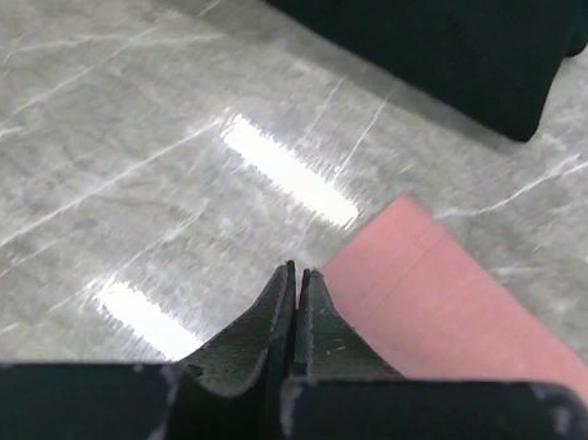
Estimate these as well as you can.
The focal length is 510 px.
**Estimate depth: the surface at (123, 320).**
23.5 centimeters

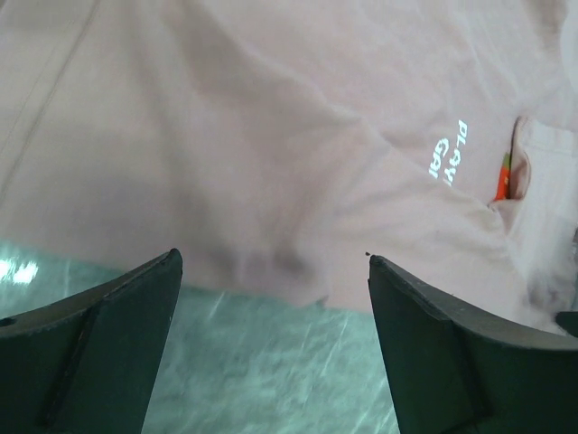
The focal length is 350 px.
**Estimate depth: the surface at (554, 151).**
39.6 centimeters

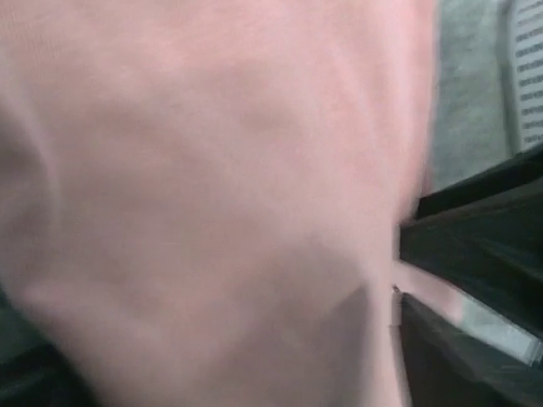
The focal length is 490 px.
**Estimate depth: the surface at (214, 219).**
13.1 centimeters

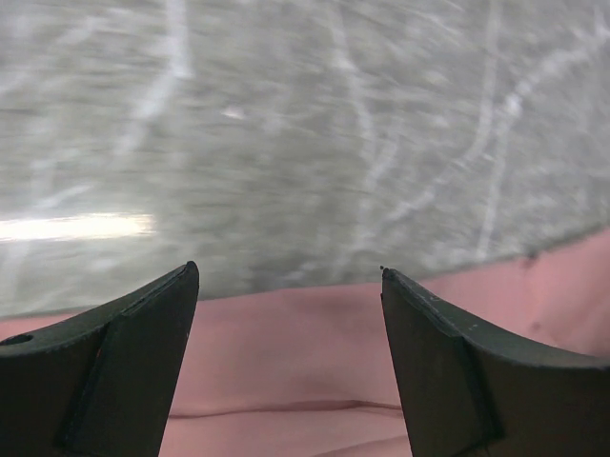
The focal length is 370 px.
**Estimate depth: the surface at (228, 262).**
23.1 centimeters

